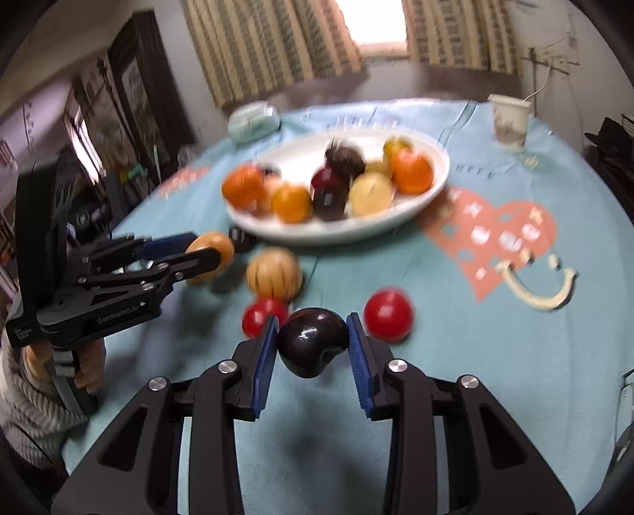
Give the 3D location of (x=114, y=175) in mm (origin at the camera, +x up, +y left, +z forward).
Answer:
(696, 1670, 1437)

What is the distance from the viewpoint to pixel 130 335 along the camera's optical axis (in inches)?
7.55

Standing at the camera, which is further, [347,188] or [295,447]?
[347,188]

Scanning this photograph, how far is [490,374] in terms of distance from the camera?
0.101 m

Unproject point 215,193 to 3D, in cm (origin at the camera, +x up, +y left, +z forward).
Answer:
(10.7, 16.2, 36.8)

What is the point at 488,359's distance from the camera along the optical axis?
107mm

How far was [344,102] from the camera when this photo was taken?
0.988 m

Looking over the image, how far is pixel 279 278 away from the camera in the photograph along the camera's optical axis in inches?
6.42

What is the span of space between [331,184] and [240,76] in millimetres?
1211

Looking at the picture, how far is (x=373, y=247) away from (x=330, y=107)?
22.09 inches

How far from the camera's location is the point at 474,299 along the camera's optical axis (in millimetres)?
138

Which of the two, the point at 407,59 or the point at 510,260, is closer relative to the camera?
the point at 510,260

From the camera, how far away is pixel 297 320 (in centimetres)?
11.2

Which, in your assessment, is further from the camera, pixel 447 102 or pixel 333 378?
pixel 447 102

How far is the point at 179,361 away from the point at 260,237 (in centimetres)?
14.4

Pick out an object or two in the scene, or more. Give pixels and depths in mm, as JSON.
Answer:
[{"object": "dark glossy plum", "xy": [311, 341], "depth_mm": 104}, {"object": "small dark fruit", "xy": [240, 237], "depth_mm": 229}]

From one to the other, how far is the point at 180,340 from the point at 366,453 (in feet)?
0.547

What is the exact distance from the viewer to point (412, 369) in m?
0.071
